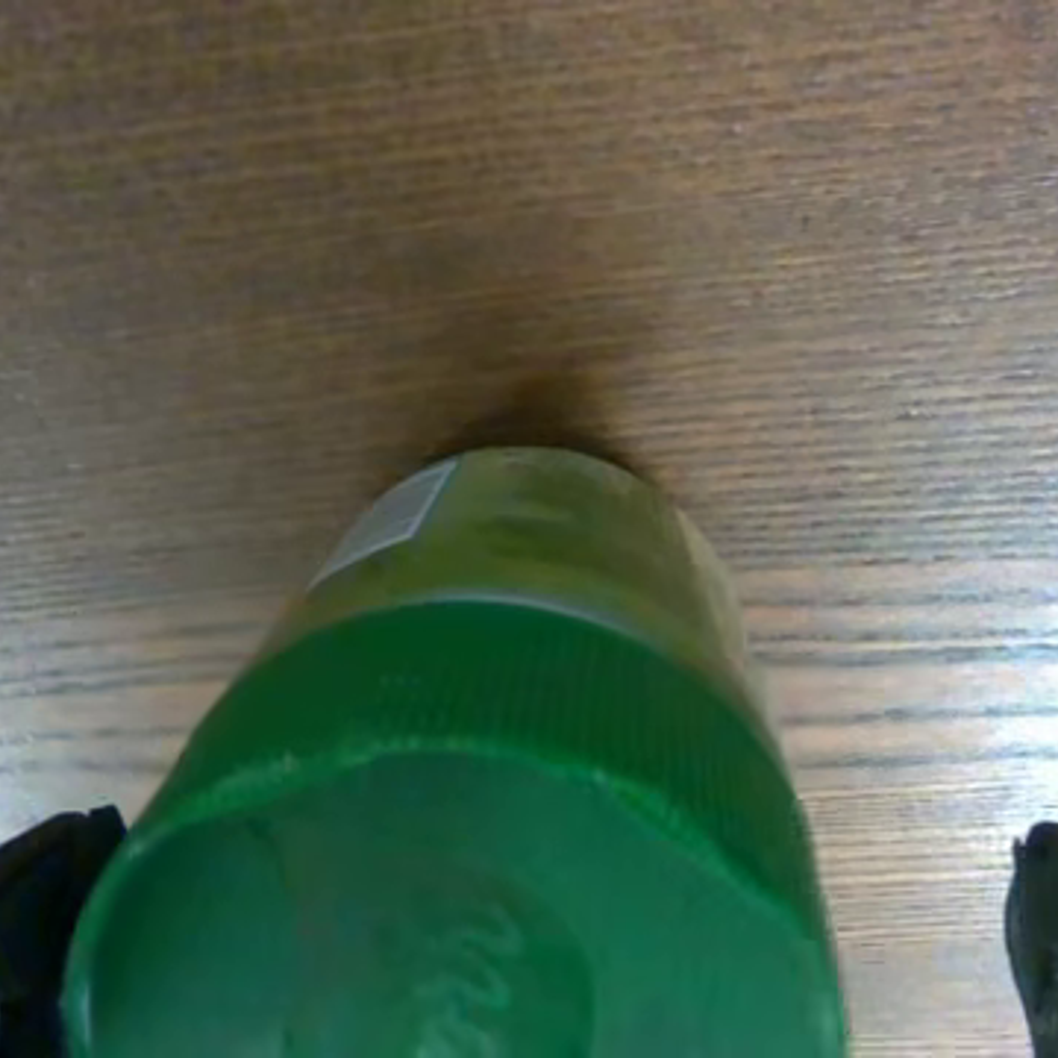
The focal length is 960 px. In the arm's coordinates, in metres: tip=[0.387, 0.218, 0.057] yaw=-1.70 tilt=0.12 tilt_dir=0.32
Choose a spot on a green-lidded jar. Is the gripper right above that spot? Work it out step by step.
Green-lidded jar: pixel (495, 768)
Spot straight below the gripper: (545, 875)
Gap right in the picture ≈ -0.002 m
Gap up in the picture ≈ 0.023 m
Picture right, in the arm's axes = (cos(yaw), sin(yaw)) = (cos(-1.70), sin(-1.70)) = (-0.129, -0.992)
Picture up, in the arm's axes = (-sin(yaw), cos(yaw)) = (0.992, -0.129)
Move = gap right * picture right + gap up * picture up = -0.002 * (-0.129, -0.992) + 0.023 * (0.992, -0.129) = (0.023, -0.001) m
Goal = tip + move = (0.387, 0.218) + (0.023, -0.001) = (0.410, 0.217) m
Distance to move = sqrt(0.023^2 + (-0.001)^2) = 0.023 m
Lined up (within 0.02 m)? 0.023 >= 0.02, so no
